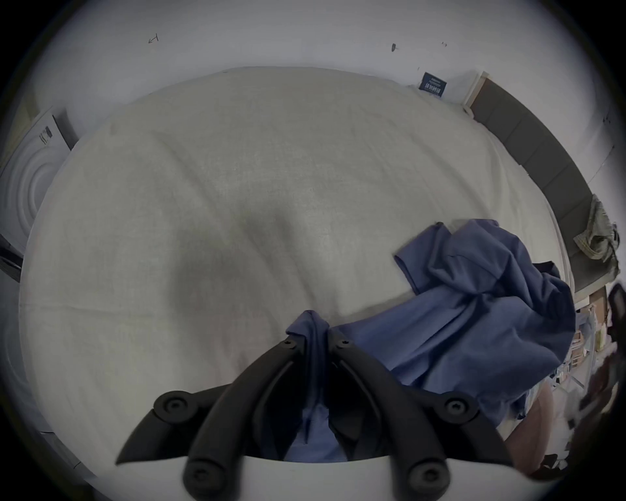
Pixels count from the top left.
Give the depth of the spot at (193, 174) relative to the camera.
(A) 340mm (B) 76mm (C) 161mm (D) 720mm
C
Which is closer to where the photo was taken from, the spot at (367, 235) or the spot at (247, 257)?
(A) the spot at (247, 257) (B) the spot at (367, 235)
A
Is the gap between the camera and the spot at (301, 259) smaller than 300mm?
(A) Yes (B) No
A
